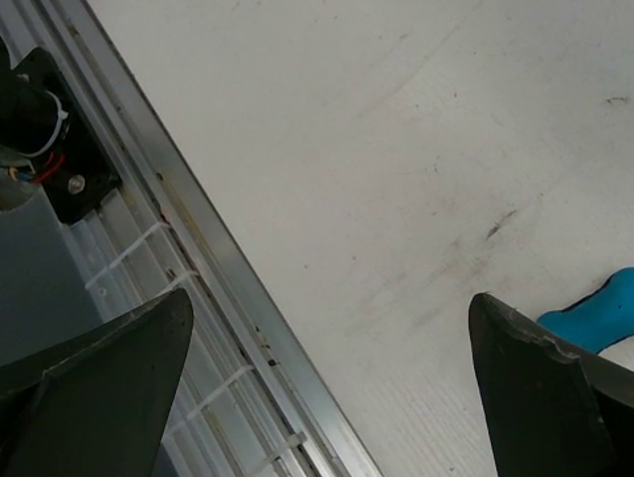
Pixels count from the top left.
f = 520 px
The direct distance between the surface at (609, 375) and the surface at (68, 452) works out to 0.092 m.
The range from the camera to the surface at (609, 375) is 0.084 m.
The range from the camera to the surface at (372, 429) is 0.347 m.
